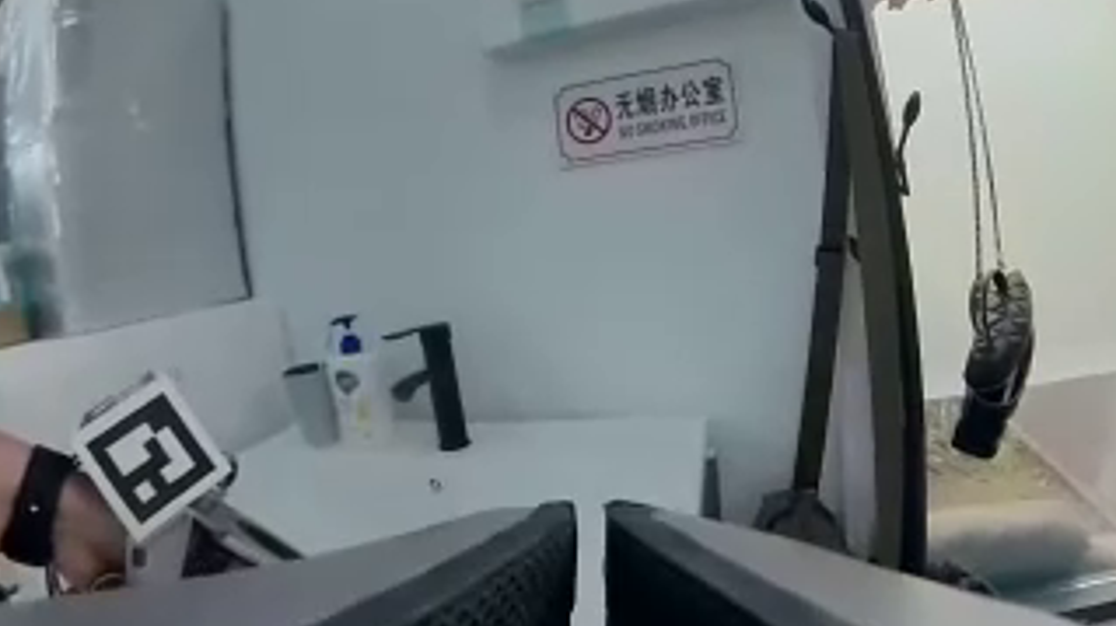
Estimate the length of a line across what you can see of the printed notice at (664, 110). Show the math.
Real span ≈ 24.7 cm
Endpoints: (559, 127), (735, 99)
Span in the image = √((735 - 559)² + (127 - 99)²) = 178 px
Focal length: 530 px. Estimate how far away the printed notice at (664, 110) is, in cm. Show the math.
Depth = focal length · real span / span in the image = 530 · 24.7 / 178 = 73.5 cm
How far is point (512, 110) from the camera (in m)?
0.76
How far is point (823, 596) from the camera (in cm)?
6.7
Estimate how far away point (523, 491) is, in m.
0.62
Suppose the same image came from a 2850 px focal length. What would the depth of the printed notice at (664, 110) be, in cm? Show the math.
Depth = focal length · real span / span in the image = 2850 · 24.7 / 178 = 395.5 cm
